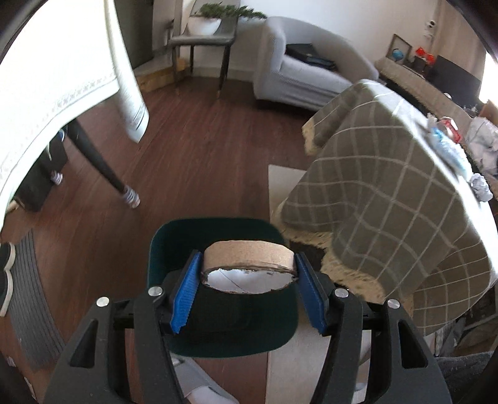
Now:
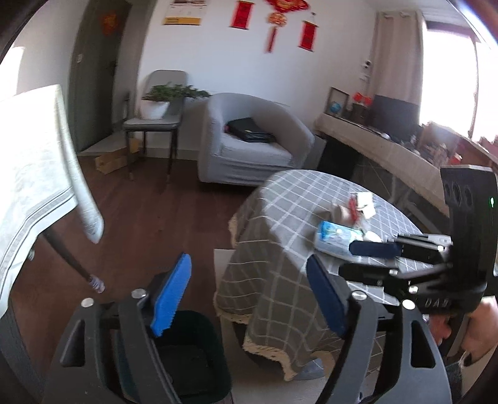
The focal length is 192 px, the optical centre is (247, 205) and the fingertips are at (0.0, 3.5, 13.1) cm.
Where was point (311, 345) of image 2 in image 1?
[429, 268]
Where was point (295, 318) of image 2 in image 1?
[413, 232]
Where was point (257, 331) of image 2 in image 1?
[357, 247]
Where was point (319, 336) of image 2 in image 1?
[444, 253]
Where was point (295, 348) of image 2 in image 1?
[398, 275]
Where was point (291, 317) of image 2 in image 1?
[408, 229]
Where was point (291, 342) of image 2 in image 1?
[394, 267]
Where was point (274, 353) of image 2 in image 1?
[362, 283]
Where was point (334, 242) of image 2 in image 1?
[450, 149]
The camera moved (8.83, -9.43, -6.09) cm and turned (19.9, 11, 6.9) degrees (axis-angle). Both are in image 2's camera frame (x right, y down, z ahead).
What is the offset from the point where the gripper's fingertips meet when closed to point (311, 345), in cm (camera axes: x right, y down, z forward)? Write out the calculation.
Match in image 1: (429, 268)
Lens distortion: too large to triangulate
Estimated depth ≈ 18.9 cm
Right of the camera ≈ 8.2 cm
Down from the camera ≈ 18.1 cm
Offset = (right, down, depth) - fingertips = (8.2, 18.1, 18.9) - (0.0, 3.5, 13.1) = (8.2, 14.6, 5.8) cm
Between the fingers? no
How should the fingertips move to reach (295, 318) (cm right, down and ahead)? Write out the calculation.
Match in image 1: (413, 232)
Lens distortion: too large to triangulate
Estimated depth ≈ 22.6 cm
Right of the camera ≈ 6.7 cm
Down from the camera ≈ 15.6 cm
Offset = (right, down, depth) - fingertips = (6.7, 15.6, 22.6) - (0.0, 3.5, 13.1) = (6.7, 12.1, 9.5) cm
Between the fingers? no
